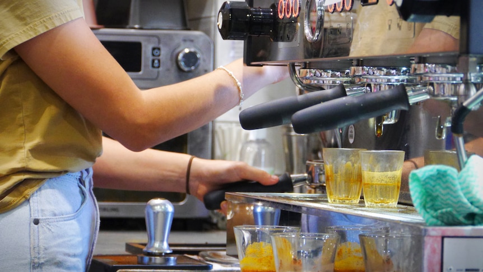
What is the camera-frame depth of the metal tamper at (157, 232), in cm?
193.3
